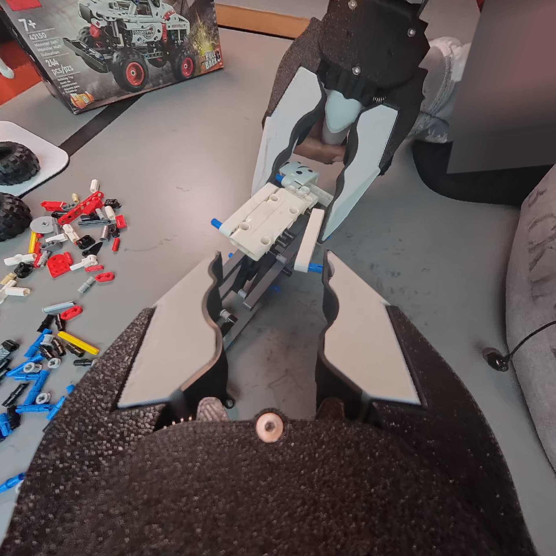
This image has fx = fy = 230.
Estimate, in the real 3D scene, the distance from the surface at x=49, y=114 to the surface at x=330, y=288. Measure in millimetres. Answer: ~505mm
Work out how far the surface at x=466, y=278 is from the camera's viewpoint. Measure in millimetres. Answer: ~239mm
distance camera the surface at x=49, y=114
Measure in millimetres. Answer: ~348mm
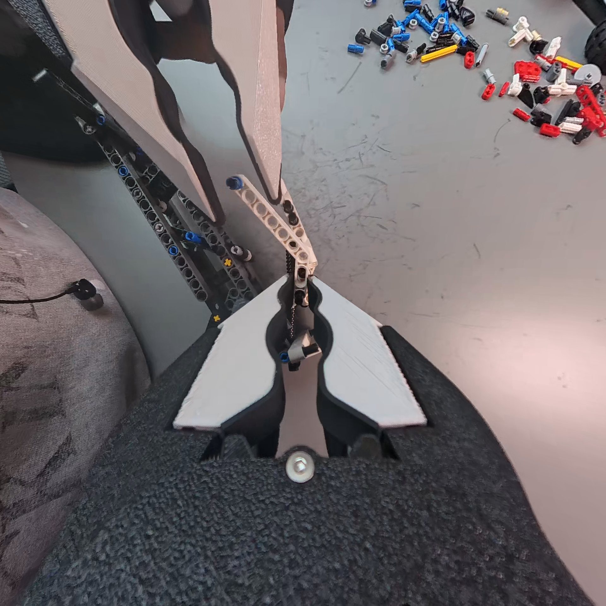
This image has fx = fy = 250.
Estimate, in the real 3D scene, the distance from the surface at x=567, y=490 to the surface at x=42, y=97. Measure in millimetres. Answer: ~516mm
Work out how far the surface at x=592, y=305 is from the camera's viewpoint. Measure in millimetres. Answer: ~217mm
distance camera the surface at x=42, y=97
Measure in millimetres. Answer: ~208mm
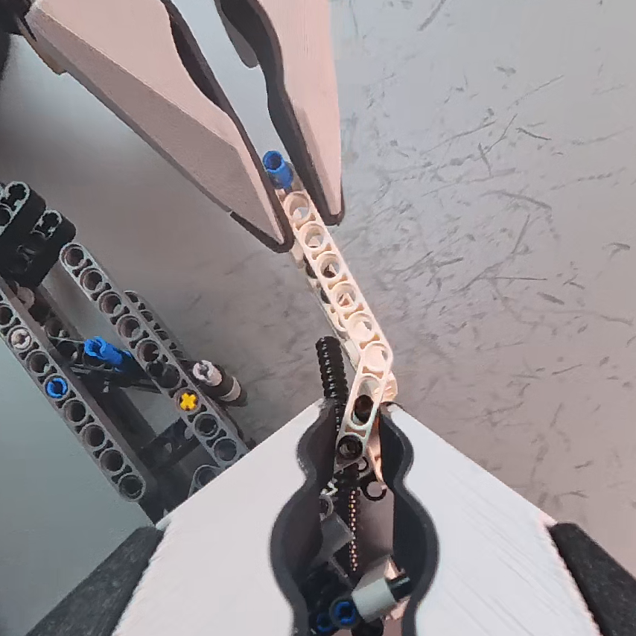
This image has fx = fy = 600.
Estimate, in the real 3D scene, the distance from the surface at x=266, y=51 to the surface at x=619, y=477. Measure in millimetres. Answer: ~165mm
Work out how far the surface at x=555, y=80 is from the camera's viewpoint. Measure in millimetres. Answer: ~285mm
distance camera the surface at x=277, y=381
Measure in millimetres. Answer: ~220mm
